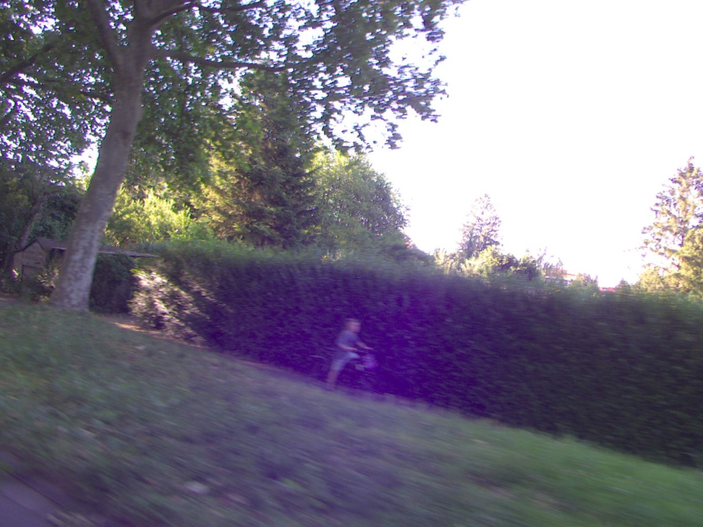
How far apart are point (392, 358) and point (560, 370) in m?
4.00

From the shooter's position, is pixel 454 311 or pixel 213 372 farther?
pixel 454 311

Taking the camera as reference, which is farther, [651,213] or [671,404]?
[651,213]

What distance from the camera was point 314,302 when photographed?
1291cm

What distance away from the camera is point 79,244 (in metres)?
11.6

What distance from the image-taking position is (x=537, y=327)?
9.70m

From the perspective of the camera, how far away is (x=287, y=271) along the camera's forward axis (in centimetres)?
1427

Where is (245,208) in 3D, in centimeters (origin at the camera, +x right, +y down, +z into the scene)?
(-705, -353, 3768)

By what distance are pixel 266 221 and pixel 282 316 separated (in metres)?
26.3

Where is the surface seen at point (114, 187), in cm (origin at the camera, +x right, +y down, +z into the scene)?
(-491, -151, 1195)

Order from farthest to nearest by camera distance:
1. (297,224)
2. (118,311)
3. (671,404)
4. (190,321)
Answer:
(297,224) → (118,311) → (190,321) → (671,404)

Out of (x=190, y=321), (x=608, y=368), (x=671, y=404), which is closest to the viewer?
(x=671, y=404)

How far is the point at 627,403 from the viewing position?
8.54 metres

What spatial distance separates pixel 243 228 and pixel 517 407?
30.8m

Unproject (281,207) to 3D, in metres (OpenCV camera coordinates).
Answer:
(-5.07, -3.97, 41.16)

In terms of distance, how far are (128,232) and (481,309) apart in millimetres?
38388

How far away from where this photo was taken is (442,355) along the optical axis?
10618 mm

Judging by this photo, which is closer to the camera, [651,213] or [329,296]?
[329,296]

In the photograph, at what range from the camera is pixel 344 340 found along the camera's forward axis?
10.3m

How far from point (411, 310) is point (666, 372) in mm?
5093

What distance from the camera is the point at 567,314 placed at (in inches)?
385

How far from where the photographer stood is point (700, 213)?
51.5 metres

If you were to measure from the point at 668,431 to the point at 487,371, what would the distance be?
3313mm
